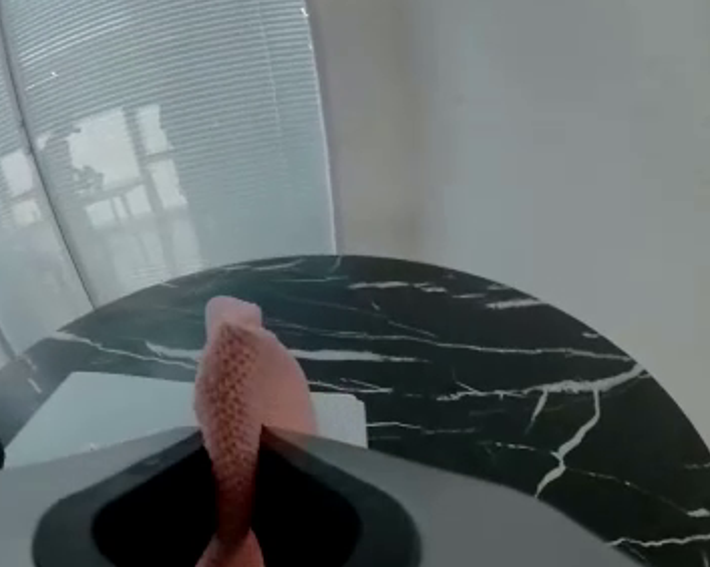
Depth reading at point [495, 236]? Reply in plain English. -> Looking through the camera, point [495, 236] is about 84.3 cm away.
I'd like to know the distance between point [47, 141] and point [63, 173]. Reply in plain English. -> The distance from point [47, 141] to point [63, 173] is 13.9 cm.
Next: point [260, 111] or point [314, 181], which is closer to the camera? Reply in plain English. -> Between point [260, 111] and point [314, 181], the lens is nearest to point [260, 111].
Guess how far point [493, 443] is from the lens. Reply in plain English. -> Point [493, 443] is at a depth of 22.6 cm.
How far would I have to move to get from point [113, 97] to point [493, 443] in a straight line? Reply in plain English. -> Measured point to point, point [113, 97] and point [493, 443] are 124.8 cm apart.
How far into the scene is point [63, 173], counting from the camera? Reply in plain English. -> The distance from the camera to point [63, 173] is 71.3 cm.
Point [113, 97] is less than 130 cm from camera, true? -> yes
